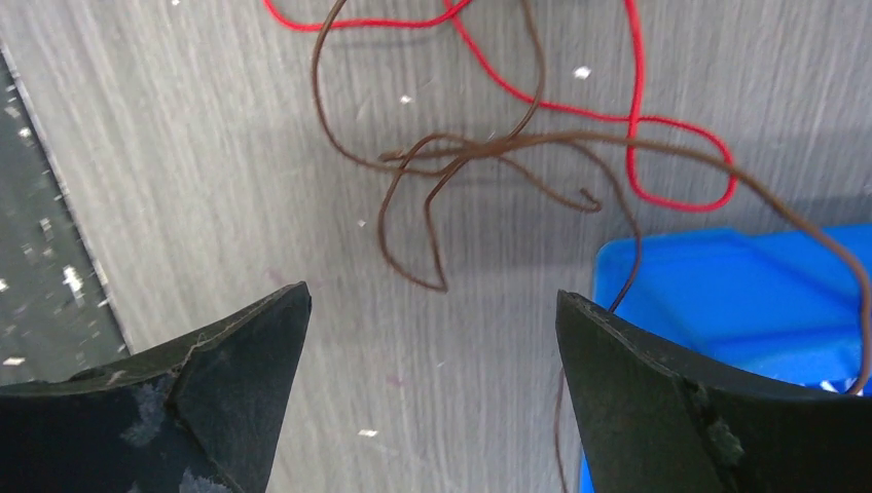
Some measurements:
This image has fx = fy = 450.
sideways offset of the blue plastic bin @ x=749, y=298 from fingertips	right by 9.8 cm
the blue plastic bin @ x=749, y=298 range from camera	13.5 cm
